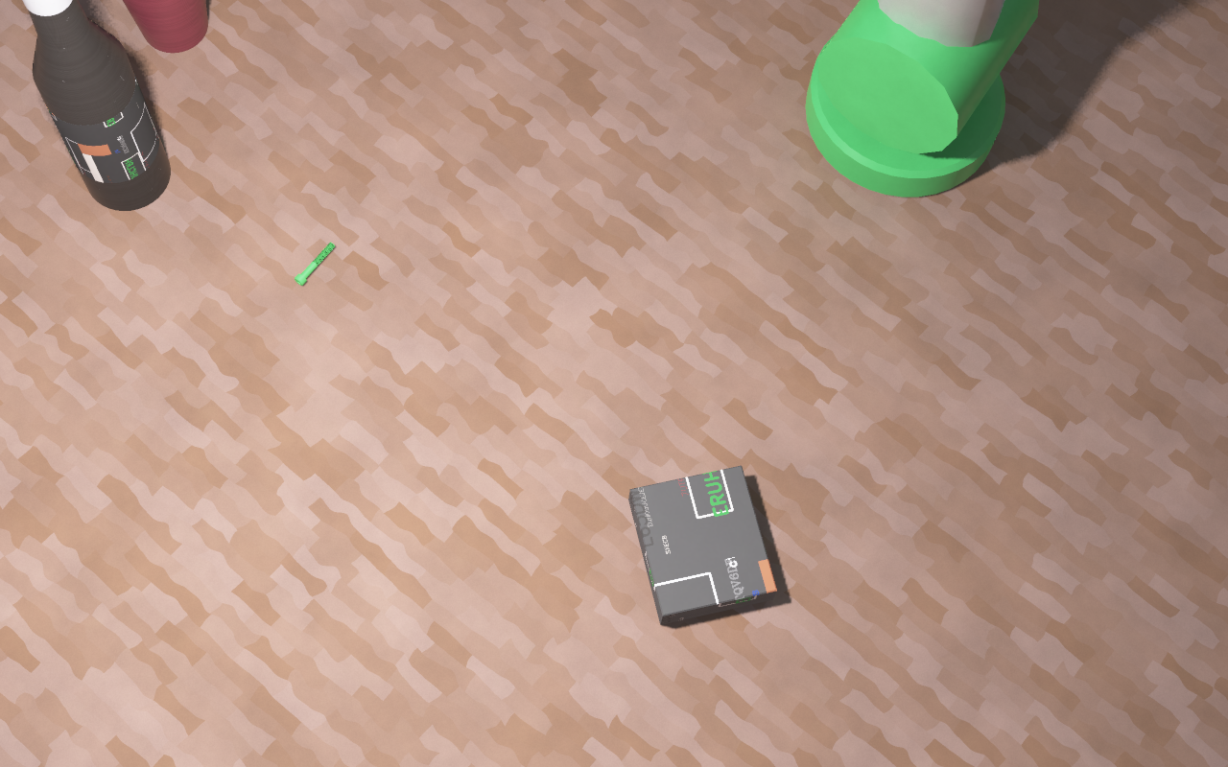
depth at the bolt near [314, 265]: 118.5 centimeters
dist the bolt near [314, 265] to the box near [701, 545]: 33.6 centimeters
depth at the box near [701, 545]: 109.9 centimeters
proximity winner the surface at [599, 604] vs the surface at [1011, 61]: the surface at [599, 604]
